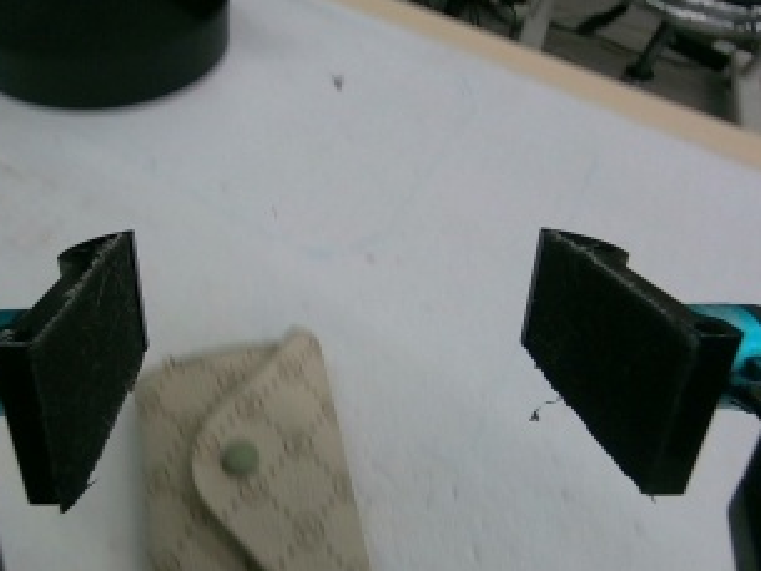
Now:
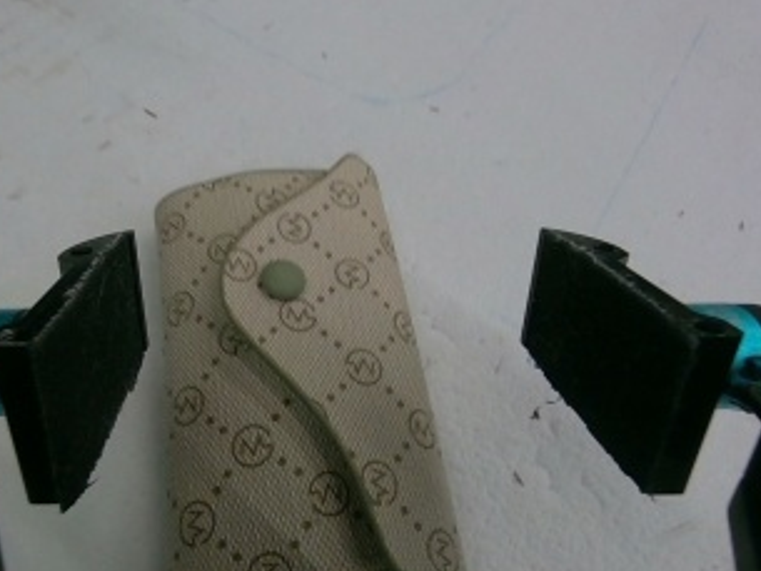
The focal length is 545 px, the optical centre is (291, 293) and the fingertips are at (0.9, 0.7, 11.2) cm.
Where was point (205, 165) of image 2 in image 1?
[175, 327]
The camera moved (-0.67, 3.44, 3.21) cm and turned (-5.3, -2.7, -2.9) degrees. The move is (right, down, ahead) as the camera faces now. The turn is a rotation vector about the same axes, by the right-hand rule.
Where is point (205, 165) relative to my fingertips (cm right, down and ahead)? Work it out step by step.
Same point in image 1: (175, 327)
Lens distortion: small
Corrected for the turn = (175, 327) rotated by (5.3, 2.7, 2.9) degrees = (201, 271)
Parallax in y = 271 - 165 = 106 px
Pixels from centre = 271 - 293 = -22 px
Depth = (focal length * move down - pixels from centre * move ahead) / parallax = (545 * 3.44 - (-22) * 3.21) / 106 = (1874.8 - (-70.62)) / 106 = 1945.42 / 106 = 18.4 cm
Right of the camera = (x - centre x) * depth / focal length = (205 - 291) * 18.4 / 545 = -2.9 cm
Down from the camera = (y - centre y) * depth / focal length = (165 - 293) * 18.4 / 545 = -4.3 cm
Offset = (right, down, depth) - fingertips = (-2.9, -4.3, 18.4) - (0.9, 0.7, 11.2) = (-3.8, -5.0, 7.2) cm
Between the fingers? no
